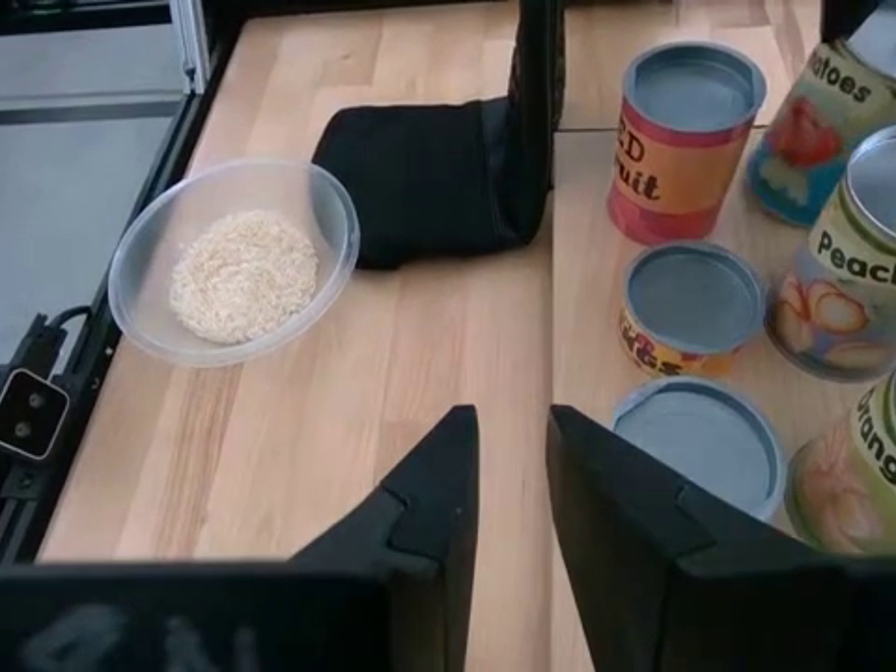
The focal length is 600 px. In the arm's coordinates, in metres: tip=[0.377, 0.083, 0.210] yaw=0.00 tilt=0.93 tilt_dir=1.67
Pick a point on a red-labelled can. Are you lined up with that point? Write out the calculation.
Red-labelled can: pixel (693, 99)
Where the gripper would land if it went straight down: (538, 613)
Error right in the picture ≈ 0.089 m
Error up in the picture ≈ 0.208 m
Picture right, in the arm's axes = (cos(yaw), sin(yaw)) = (cos(0.00), sin(0.00)) = (1.000, 0.000)
Picture up, in the arm's axes = (-sin(yaw), cos(yaw)) = (0.000, 1.000)
Move = error right * picture right + error up * picture up = 0.089 * (1.000, 0.000) + 0.208 * (0.000, 1.000) = (0.089, 0.208) m
New position = tip + move = (0.377, 0.083) + (0.089, 0.208) = (0.466, 0.291) m
Distance to move = sqrt(0.089^2 + 0.208^2) = 0.226 m
Lined up (within 0.02 m)? 0.226 >= 0.02, so no
